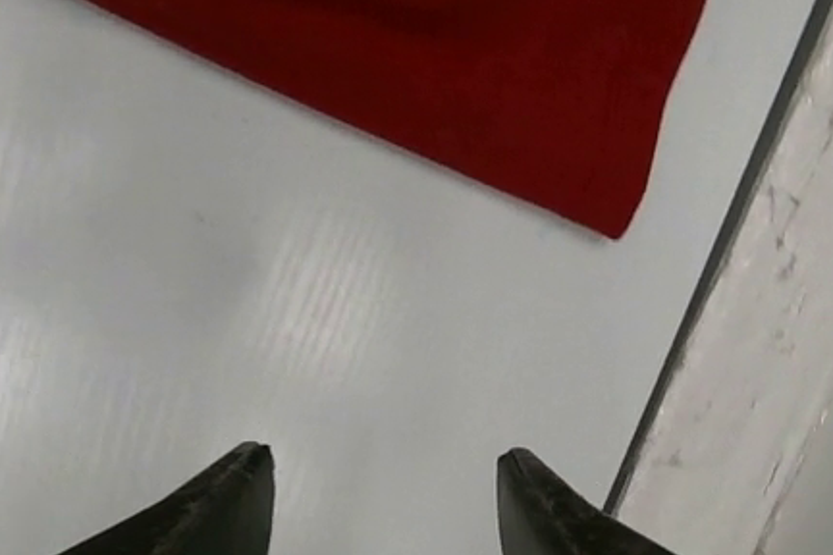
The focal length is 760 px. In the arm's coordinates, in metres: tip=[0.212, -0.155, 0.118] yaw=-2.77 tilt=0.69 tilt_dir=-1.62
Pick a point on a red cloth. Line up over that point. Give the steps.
Red cloth: pixel (498, 35)
Spot straight below the gripper: (294, 341)
Error right in the image ≈ 0.069 m
Error up in the image ≈ 0.095 m
Image right, in the arm's axes = (cos(yaw), sin(yaw)) = (cos(-2.77), sin(-2.77)) = (-0.932, -0.363)
Image up, in the arm's axes = (-sin(yaw), cos(yaw)) = (0.363, -0.932)
Move = error right × image right + error up × image up = 0.069 × (-0.932, -0.363) + 0.095 × (0.363, -0.932) = (-0.030, -0.114) m
Target = tip + move = (0.212, -0.155) + (-0.030, -0.114) = (0.182, -0.269) m
Distance to move = √((-0.030)² + (-0.114)²) = 0.118 m
Lined up before the move (within 0.02 m)? 0.118 ≥ 0.02, so no
